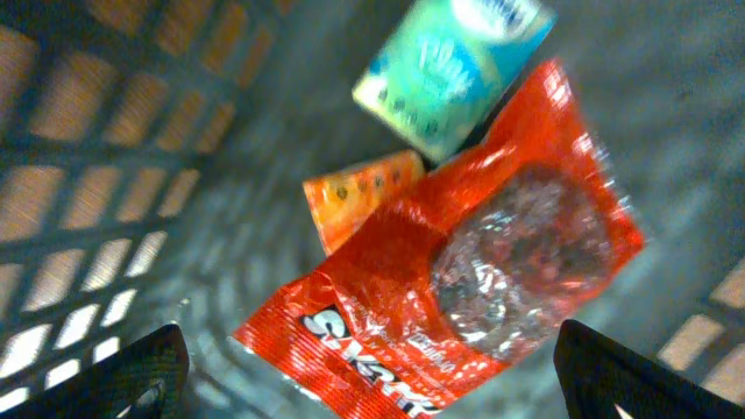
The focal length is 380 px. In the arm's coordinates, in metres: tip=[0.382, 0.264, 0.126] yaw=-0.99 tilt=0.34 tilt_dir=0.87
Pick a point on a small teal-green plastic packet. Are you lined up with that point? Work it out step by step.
Small teal-green plastic packet: at (448, 63)
Spot straight below the gripper: (382, 287)
Gap right in the image ≈ 0.023 m
Gap up in the image ≈ 0.086 m
Image right, in the arm's axes = (cos(yaw), sin(yaw)) = (cos(-0.99), sin(-0.99)) = (0.549, -0.836)
Image up, in the arm's axes = (-sin(yaw), cos(yaw)) = (0.836, 0.549)
Move = gap right × image right + gap up × image up = 0.023 × (0.549, -0.836) + 0.086 × (0.836, 0.549) = (0.085, 0.028) m
Target = tip + move = (0.382, 0.264) + (0.085, 0.028) = (0.467, 0.292) m
Distance to move = √(0.085² + 0.028²) = 0.089 m
Lined up (within 0.02 m)? 0.089 ≥ 0.02, so no
